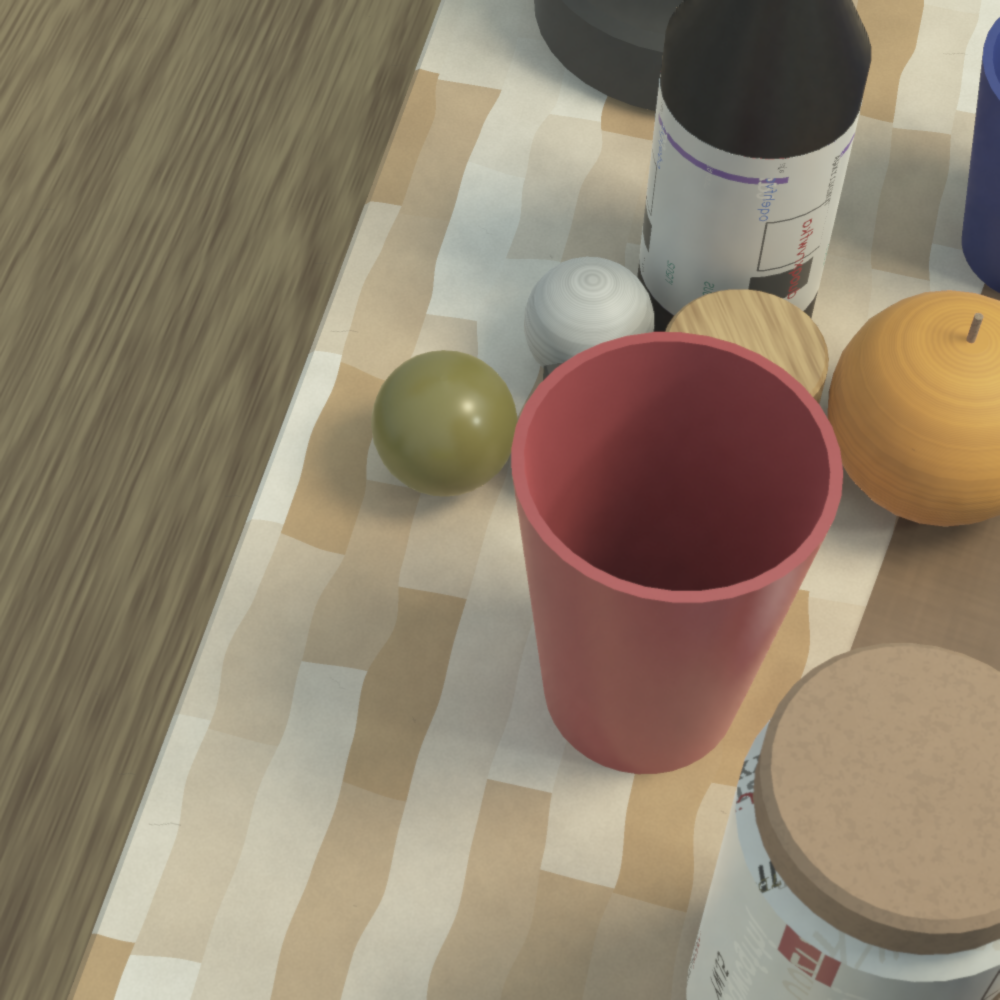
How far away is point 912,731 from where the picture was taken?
1.316ft

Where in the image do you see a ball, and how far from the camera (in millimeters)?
[584, 308], 586 millimeters

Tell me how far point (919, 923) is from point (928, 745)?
3.8 cm

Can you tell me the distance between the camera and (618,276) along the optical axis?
59.2 cm

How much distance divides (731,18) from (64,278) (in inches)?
44.07

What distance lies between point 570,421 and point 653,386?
0.076ft

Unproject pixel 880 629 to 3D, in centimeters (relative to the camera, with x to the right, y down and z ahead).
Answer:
(10.9, 3.7, 56.9)

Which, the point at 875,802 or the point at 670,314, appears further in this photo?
the point at 670,314

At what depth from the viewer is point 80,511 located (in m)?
1.45

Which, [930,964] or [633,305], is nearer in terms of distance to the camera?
[930,964]

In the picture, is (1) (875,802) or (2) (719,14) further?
(2) (719,14)

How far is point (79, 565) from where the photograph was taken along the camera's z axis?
141.9cm

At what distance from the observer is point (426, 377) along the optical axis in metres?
0.56

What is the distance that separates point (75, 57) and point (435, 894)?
4.362 feet

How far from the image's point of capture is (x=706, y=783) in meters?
0.54

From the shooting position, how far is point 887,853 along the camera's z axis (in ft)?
1.27

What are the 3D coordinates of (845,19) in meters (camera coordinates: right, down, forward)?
(0.093, -0.129, 0.532)

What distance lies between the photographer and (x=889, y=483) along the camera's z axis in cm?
55.8
